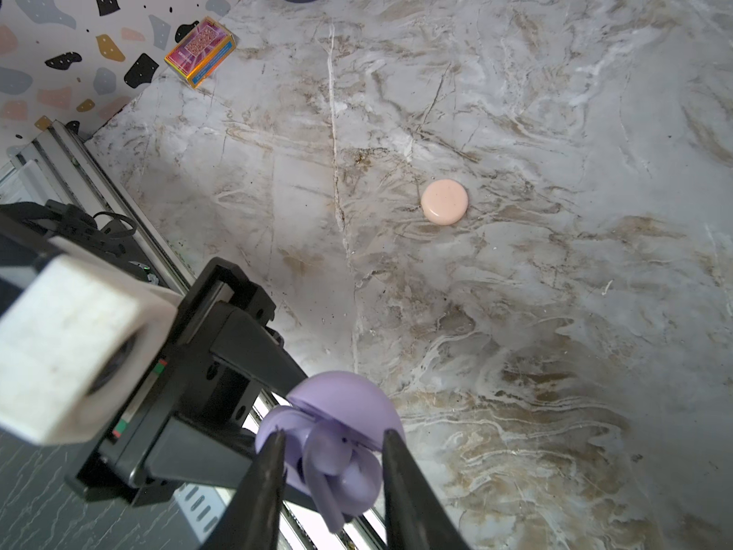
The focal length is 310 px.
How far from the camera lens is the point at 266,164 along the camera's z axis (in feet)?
1.278

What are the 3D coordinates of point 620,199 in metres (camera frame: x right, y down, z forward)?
(0.269, -0.076, 0.362)

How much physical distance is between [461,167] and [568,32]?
0.730 feet

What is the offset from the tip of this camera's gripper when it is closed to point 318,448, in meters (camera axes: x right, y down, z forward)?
(-0.005, 0.004, 0.008)

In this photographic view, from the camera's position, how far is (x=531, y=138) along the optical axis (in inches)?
15.09

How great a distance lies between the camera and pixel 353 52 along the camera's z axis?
1.393 feet

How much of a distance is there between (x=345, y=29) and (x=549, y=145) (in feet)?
1.020

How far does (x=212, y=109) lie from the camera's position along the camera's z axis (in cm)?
41.3

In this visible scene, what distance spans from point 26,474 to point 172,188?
1.146 feet

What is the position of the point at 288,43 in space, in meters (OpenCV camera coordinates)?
(-0.115, -0.315, 0.434)

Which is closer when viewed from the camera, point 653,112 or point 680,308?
point 680,308

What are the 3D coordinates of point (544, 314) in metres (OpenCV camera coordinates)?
(0.178, 0.037, 0.336)

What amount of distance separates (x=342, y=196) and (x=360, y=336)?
15.9 centimetres

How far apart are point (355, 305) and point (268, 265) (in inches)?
4.47

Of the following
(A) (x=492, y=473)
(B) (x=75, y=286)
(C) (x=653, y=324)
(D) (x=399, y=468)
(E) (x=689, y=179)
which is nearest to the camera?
(B) (x=75, y=286)

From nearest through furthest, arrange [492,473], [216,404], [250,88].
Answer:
[216,404], [492,473], [250,88]

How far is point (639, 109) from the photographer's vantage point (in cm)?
38.6

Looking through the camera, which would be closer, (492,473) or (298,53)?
(492,473)

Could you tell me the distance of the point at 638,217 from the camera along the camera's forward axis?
1.172 ft

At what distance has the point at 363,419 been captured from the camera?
0.358 ft

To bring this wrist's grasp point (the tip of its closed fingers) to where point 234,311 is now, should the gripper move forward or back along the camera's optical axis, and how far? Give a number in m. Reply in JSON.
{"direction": "forward", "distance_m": 0.036}

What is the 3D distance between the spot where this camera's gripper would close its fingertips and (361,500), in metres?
0.027

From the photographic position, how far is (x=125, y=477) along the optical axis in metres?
0.102

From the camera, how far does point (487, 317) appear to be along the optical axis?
13.27 inches

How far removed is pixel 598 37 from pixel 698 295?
306mm

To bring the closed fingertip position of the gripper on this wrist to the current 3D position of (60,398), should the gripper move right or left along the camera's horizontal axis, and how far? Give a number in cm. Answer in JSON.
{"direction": "left", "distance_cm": 4.7}

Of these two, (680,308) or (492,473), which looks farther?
(680,308)
